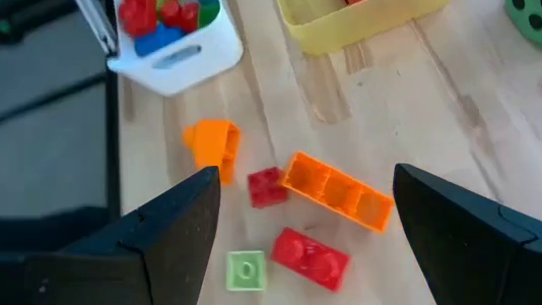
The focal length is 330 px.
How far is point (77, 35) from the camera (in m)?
0.508
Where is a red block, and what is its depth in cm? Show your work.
Position in the image: (312, 259)
Edges: (275, 243), (343, 274)
Apparent size = √((343 - 275)² + (274 - 243)²) = 75 px
True size ≈ 5.9 cm
Depth = focal length · true size / apparent size = 330 · 5.9 / 75 = 26.0 cm
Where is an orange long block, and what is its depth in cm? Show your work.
Position in the image: (312, 178)
Edges: (288, 167), (388, 217)
Apparent size = √((388 - 288)² + (217 - 167)²) = 112 px
True size ≈ 9.5 cm
Depth = focal length · true size / apparent size = 330 · 9.5 / 112 = 28.0 cm
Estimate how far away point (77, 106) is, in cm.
45.0
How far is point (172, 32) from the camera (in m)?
0.405
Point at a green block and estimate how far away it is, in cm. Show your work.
Position in the image: (247, 261)
Edges: (226, 270), (265, 270)
Apparent size = 265 - 226 = 39 px
True size ≈ 3.5 cm
Depth = focal length · true size / apparent size = 330 · 3.5 / 39 = 29.6 cm
